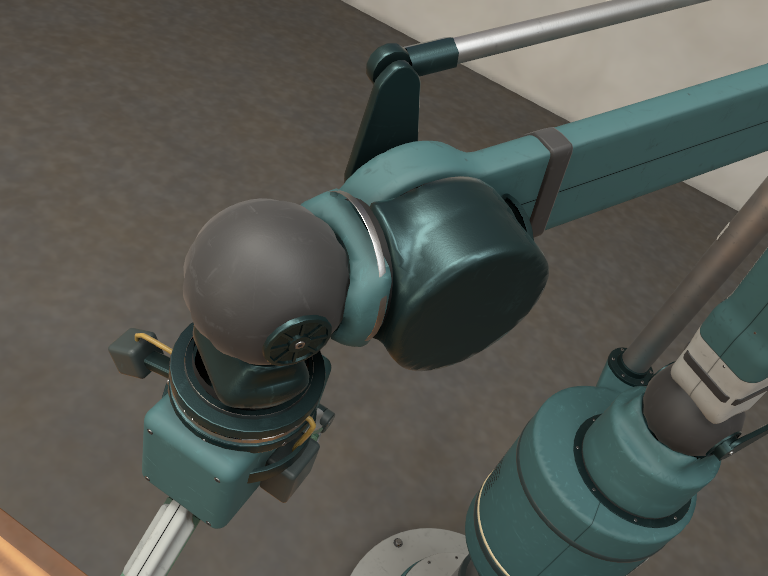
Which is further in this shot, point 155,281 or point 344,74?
point 344,74

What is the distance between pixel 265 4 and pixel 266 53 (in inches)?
20.64

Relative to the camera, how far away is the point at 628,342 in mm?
2795

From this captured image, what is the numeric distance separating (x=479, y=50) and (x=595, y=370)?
2390 millimetres

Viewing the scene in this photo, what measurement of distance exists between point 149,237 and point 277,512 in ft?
3.650

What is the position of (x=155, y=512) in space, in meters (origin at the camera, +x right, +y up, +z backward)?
(-0.597, -0.587, -1.854)

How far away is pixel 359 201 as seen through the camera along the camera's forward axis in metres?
0.372

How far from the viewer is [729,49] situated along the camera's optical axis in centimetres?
333.9

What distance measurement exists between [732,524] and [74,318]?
2209 millimetres

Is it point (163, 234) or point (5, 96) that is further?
point (5, 96)

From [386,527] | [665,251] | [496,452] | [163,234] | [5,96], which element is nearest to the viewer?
[386,527]

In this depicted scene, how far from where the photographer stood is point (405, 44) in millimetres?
4025

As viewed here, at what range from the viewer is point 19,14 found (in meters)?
3.229

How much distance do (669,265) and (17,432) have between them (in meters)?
2.683

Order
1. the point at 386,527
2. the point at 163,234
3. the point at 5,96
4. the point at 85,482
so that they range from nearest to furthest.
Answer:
1. the point at 85,482
2. the point at 386,527
3. the point at 163,234
4. the point at 5,96

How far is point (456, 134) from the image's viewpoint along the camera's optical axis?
11.523 feet

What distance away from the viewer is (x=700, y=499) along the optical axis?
92.77 inches

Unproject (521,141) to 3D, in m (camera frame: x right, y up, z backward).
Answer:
(0.082, 0.087, -0.421)

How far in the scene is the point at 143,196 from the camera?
2639 millimetres

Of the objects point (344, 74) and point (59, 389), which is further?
point (344, 74)

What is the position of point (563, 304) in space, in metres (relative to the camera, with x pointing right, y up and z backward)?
(0.721, -0.066, -2.848)

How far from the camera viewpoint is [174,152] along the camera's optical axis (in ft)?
9.372

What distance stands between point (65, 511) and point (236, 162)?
1.570 m
